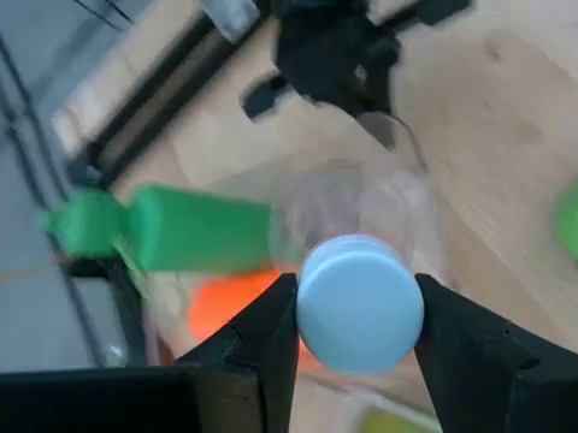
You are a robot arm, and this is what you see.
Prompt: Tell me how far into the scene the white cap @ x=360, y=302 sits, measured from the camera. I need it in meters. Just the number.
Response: 0.087

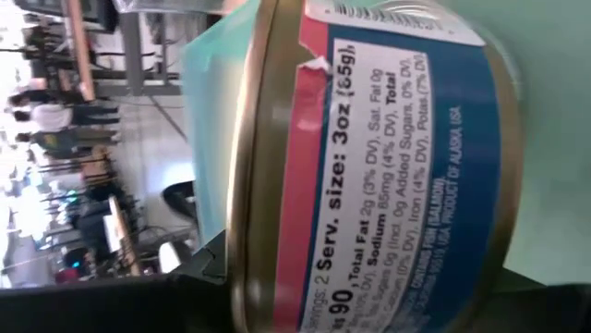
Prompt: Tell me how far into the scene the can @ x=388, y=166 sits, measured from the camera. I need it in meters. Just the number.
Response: 0.056

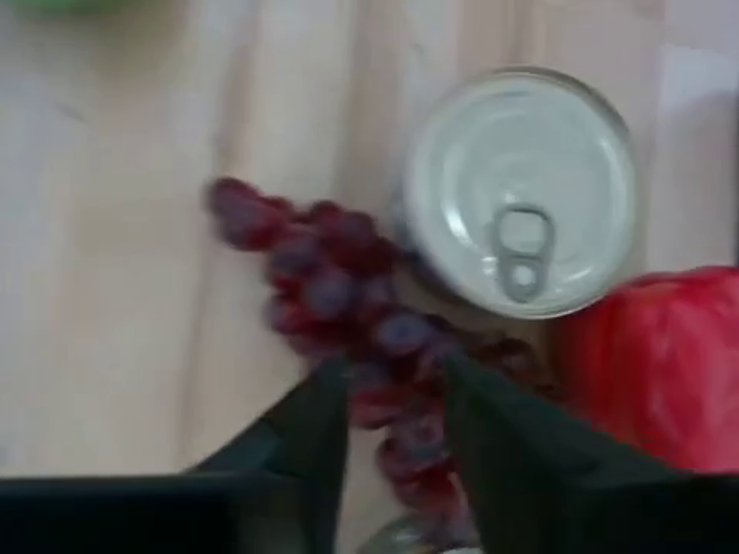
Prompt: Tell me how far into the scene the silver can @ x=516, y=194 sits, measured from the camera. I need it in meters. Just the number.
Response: 0.174

